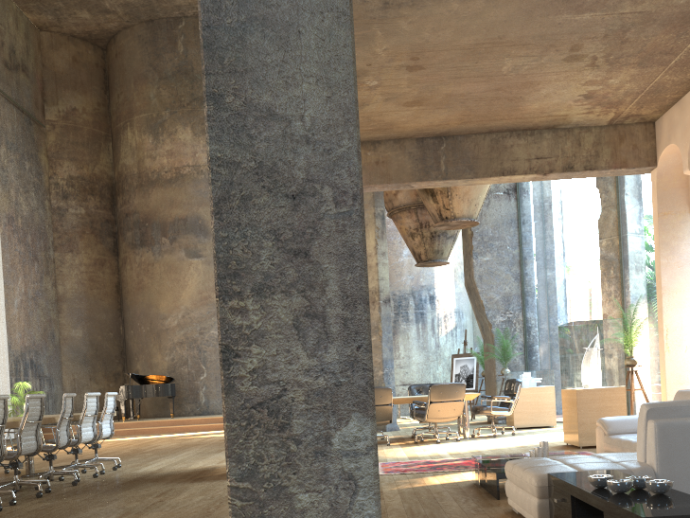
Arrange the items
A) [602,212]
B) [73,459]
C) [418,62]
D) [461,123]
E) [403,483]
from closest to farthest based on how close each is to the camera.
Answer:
1. [403,483]
2. [418,62]
3. [461,123]
4. [73,459]
5. [602,212]

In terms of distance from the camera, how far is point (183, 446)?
14.8 meters

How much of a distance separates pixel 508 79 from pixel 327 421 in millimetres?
6868

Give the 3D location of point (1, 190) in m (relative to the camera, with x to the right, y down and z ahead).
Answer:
(-8.47, -1.64, 21.05)

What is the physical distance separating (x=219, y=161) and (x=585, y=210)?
4063 cm

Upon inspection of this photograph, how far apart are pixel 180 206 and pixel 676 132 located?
54.6 ft

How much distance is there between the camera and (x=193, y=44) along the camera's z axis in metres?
24.8

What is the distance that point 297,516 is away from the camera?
7.67ft

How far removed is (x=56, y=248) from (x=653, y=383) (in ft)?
61.4

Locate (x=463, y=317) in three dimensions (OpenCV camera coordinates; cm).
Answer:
(348, 173, 2462)

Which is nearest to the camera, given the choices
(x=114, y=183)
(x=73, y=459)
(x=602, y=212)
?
(x=73, y=459)

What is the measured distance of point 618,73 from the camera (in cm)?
871

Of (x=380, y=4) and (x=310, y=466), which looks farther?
(x=380, y=4)

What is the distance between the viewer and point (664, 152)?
10.2 meters

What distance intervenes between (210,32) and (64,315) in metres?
22.9

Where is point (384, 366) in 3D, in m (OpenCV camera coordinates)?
(0.77, 2.08, 16.04)

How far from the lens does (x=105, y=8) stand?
24.1 meters

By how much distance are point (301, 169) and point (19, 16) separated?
23722 millimetres

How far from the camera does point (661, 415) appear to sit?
4.76m

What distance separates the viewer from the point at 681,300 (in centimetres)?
1014

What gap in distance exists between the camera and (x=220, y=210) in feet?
8.13

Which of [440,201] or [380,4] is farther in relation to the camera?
[440,201]
